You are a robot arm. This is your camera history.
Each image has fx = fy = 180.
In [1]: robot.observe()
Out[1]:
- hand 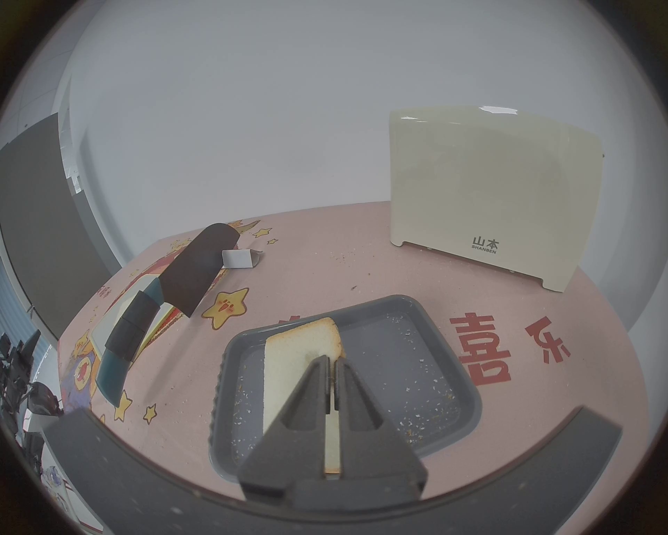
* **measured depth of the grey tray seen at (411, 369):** 101 mm.
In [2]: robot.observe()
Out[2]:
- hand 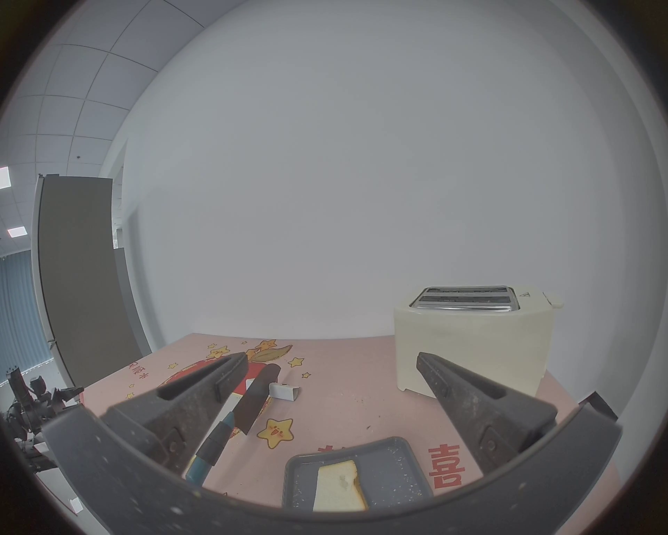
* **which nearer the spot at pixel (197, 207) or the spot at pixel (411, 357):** The spot at pixel (411, 357).
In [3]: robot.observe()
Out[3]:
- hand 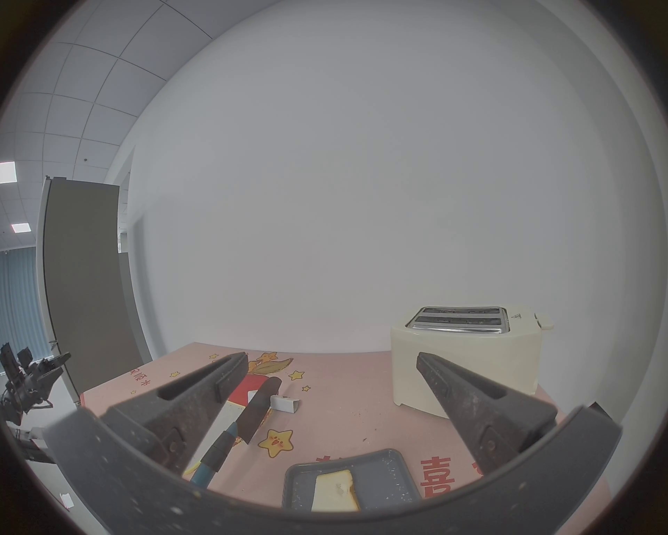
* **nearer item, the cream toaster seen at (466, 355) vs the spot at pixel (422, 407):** The cream toaster seen at (466, 355).
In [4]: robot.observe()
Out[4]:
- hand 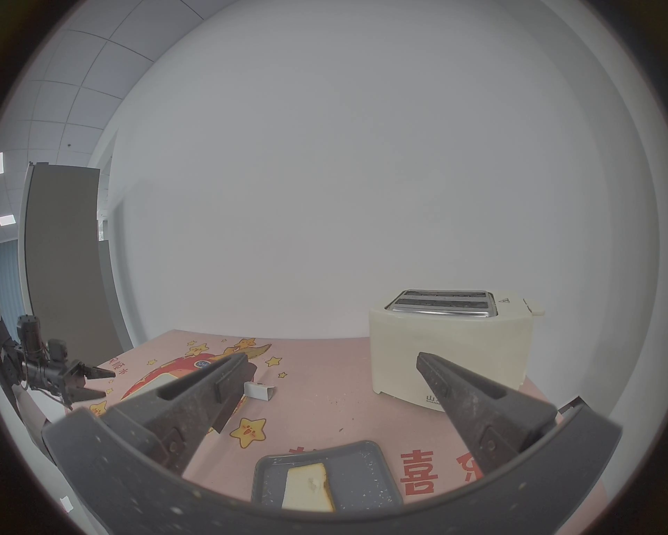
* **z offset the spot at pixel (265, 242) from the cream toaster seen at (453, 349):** 321 mm.
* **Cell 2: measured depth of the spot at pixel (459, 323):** 192 mm.
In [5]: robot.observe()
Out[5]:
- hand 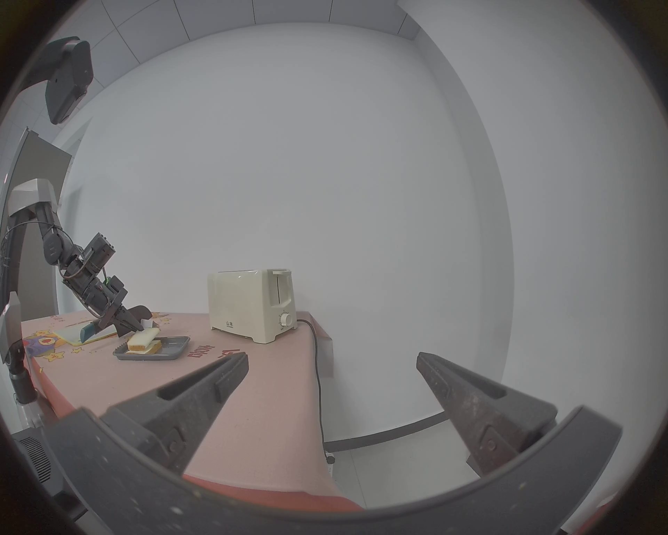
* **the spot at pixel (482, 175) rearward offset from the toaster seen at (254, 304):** 388 mm.
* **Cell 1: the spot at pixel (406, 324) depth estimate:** 128 mm.
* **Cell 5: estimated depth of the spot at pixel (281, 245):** 664 mm.
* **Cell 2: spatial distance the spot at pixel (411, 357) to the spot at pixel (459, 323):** 97 mm.
